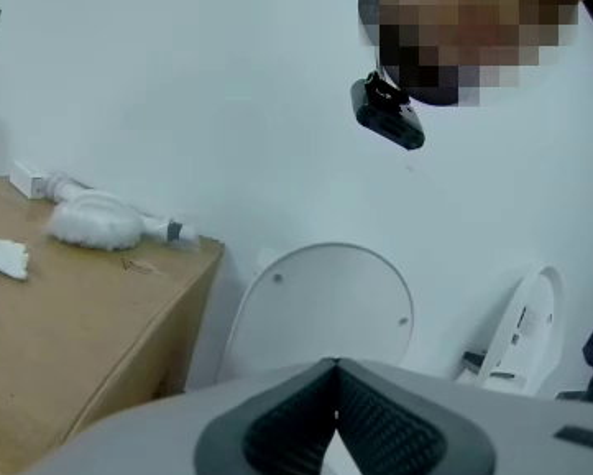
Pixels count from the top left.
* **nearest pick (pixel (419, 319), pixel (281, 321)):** pixel (281, 321)
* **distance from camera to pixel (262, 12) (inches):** 20
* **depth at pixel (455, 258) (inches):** 27
